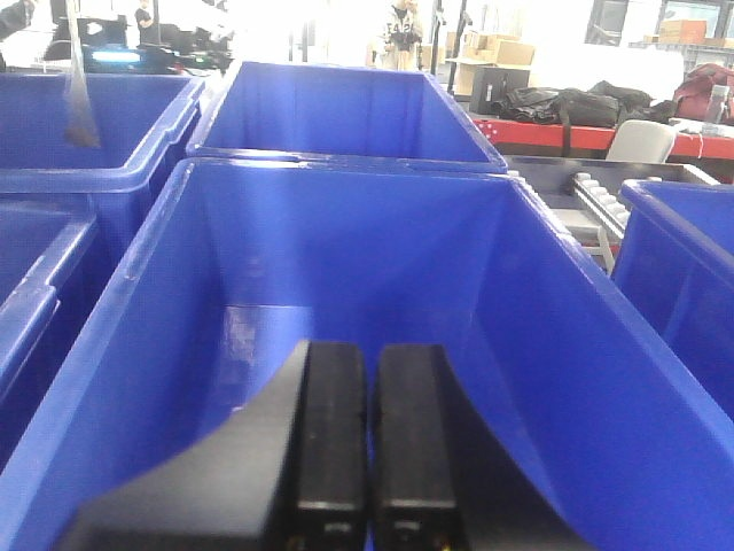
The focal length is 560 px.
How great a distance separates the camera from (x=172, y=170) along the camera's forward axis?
559 millimetres

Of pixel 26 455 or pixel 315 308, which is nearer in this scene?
pixel 26 455

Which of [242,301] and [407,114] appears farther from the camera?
[407,114]

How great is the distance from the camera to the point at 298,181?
56.9cm

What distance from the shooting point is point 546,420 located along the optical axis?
18.33 inches

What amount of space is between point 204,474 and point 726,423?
31.6 centimetres

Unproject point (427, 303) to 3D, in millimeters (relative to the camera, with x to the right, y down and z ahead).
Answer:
(83, 60, 641)

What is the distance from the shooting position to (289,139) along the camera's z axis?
1.02m

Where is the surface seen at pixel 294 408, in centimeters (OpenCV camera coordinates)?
(-1.0, 2.5, 9.1)

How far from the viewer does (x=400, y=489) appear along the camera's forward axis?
0.243 feet

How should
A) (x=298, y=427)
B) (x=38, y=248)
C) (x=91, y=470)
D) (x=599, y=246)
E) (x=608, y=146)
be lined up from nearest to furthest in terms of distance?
(x=298, y=427) < (x=91, y=470) < (x=38, y=248) < (x=599, y=246) < (x=608, y=146)

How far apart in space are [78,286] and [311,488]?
0.40 m

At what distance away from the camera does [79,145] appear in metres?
0.73

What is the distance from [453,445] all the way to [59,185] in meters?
0.45

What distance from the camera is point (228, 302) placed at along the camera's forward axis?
2.038 feet

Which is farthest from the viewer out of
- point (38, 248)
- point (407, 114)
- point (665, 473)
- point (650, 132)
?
point (650, 132)

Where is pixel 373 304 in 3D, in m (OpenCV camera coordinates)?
(0.022, 0.062, 0.639)

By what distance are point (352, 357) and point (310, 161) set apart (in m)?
0.49

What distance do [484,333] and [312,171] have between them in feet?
0.82

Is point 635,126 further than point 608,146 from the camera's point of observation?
No

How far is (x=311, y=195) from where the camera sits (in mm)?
576

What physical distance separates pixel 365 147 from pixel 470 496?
97.9 centimetres

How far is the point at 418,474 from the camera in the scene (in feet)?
0.25
